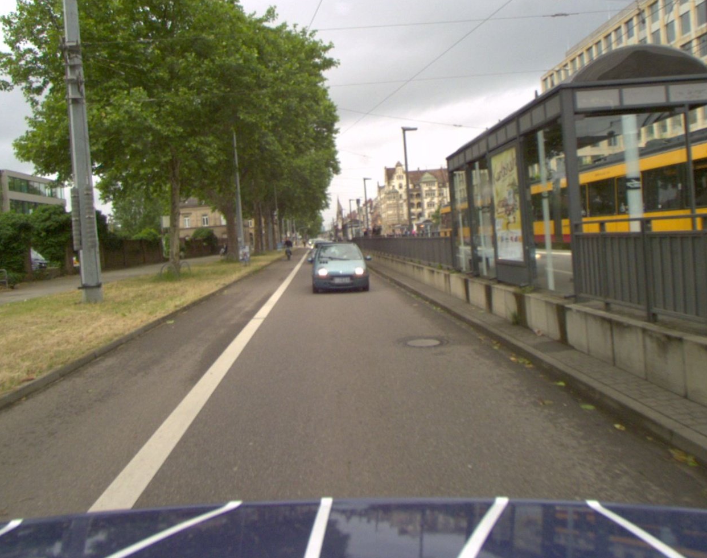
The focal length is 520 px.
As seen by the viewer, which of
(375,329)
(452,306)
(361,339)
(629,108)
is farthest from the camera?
(452,306)

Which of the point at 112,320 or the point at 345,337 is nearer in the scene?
the point at 345,337

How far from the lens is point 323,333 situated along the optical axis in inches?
361

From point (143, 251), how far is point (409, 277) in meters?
33.3

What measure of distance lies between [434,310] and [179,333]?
5.18 m

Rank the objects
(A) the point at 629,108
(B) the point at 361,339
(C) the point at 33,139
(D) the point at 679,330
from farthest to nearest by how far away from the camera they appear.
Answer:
1. (C) the point at 33,139
2. (B) the point at 361,339
3. (A) the point at 629,108
4. (D) the point at 679,330

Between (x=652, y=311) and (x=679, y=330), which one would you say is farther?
(x=652, y=311)

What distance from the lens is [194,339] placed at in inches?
356

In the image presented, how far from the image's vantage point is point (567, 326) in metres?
6.02

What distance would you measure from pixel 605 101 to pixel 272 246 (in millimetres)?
63479

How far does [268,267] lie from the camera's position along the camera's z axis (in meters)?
30.2

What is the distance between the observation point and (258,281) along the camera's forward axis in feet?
68.2

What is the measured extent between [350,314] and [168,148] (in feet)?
47.9

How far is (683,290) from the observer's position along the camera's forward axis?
434 cm

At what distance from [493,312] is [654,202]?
470 inches

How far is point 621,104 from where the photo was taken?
19.9ft

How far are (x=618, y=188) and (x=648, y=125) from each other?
1286 centimetres

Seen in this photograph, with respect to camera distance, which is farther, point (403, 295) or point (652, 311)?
point (403, 295)

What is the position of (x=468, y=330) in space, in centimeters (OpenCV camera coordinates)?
(183, 81, 859)

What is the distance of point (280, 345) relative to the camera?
325 inches

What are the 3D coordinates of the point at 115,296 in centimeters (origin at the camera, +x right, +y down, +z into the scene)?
(-748, 51, 1591)

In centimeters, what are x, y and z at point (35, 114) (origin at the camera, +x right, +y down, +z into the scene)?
(-1044, -538, 1607)

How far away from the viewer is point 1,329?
10607mm
